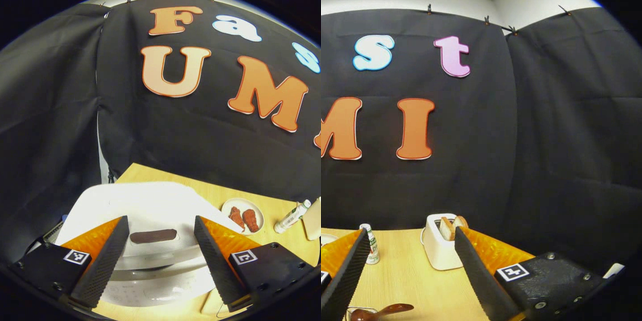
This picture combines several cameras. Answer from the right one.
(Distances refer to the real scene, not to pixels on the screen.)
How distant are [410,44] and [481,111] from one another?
0.511m

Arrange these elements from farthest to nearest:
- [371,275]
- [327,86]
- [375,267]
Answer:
[327,86] → [375,267] → [371,275]

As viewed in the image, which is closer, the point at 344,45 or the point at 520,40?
the point at 344,45

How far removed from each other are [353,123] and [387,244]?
1.971 ft

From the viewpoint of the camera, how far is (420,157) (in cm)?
75.6

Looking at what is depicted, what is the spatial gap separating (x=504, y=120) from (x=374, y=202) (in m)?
0.805

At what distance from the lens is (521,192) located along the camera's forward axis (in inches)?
36.13

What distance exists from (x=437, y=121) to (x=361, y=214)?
0.629 m

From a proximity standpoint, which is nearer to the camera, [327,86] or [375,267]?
[375,267]

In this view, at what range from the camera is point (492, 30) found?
2.745ft

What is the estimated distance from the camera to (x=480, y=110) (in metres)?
0.858

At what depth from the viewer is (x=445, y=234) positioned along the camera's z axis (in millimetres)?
488

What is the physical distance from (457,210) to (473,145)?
1.290 ft

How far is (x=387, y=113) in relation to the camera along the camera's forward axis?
643 mm

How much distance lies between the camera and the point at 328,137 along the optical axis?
0.528 m

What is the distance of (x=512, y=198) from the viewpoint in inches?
37.75

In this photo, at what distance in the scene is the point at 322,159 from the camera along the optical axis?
1.743 feet

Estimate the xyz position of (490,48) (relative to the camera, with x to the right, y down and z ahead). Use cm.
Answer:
(12.7, -70.1, 84.0)

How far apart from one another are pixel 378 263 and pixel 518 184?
30.01 inches

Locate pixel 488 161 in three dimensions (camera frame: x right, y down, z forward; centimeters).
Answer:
(3.9, 1.0, 93.0)

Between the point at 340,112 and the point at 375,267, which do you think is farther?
the point at 340,112

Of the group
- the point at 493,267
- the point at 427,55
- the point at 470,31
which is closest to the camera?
the point at 493,267

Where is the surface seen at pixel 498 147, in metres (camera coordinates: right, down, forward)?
(0.093, -0.073, 0.942)
